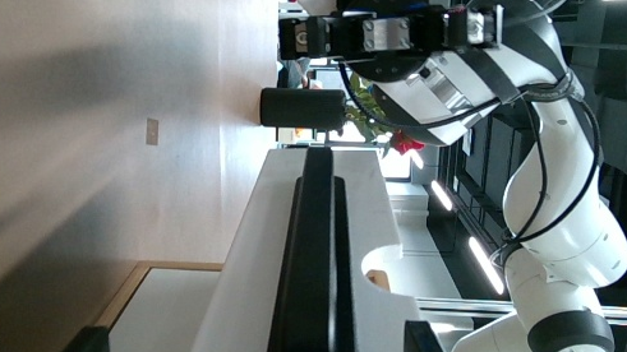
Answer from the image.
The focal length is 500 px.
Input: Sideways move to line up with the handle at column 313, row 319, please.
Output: Right by 17 mm
